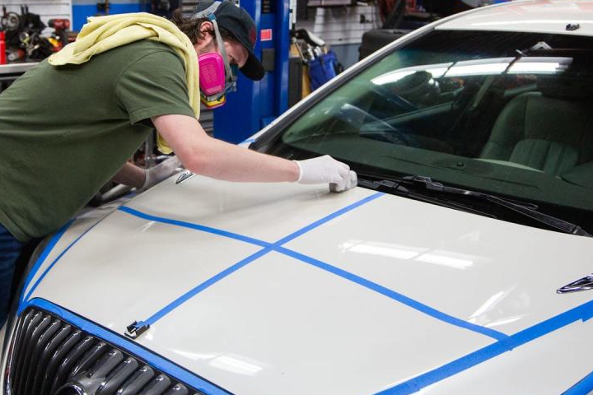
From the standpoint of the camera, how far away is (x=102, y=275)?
173cm

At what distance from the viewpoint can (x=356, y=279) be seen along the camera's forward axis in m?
1.55

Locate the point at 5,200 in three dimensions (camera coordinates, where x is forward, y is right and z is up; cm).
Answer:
(197, -76, -1)

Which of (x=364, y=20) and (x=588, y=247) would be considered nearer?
(x=588, y=247)

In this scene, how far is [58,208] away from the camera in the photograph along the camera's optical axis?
201cm

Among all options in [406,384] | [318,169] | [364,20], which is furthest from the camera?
[364,20]

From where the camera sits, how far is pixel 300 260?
5.37 ft

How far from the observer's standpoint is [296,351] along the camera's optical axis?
1355mm

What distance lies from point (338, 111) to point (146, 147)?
2765 millimetres

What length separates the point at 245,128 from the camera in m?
4.94

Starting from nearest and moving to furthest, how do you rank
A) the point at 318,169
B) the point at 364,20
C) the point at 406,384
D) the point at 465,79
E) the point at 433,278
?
the point at 406,384
the point at 433,278
the point at 318,169
the point at 465,79
the point at 364,20

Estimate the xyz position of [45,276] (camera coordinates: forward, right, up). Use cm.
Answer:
(182, -60, -19)

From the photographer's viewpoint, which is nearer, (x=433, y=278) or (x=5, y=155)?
(x=433, y=278)

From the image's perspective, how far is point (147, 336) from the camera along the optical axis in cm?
147

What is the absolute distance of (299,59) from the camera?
588 cm

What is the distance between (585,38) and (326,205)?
974 millimetres

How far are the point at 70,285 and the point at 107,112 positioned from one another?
1.45ft

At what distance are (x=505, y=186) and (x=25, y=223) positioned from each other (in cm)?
125

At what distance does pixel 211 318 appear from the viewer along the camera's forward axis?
148 centimetres

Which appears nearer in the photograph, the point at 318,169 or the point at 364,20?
the point at 318,169

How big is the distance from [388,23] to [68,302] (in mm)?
5924

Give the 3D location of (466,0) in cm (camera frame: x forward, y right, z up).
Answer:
(749, 169, 196)

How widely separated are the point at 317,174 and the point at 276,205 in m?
0.13
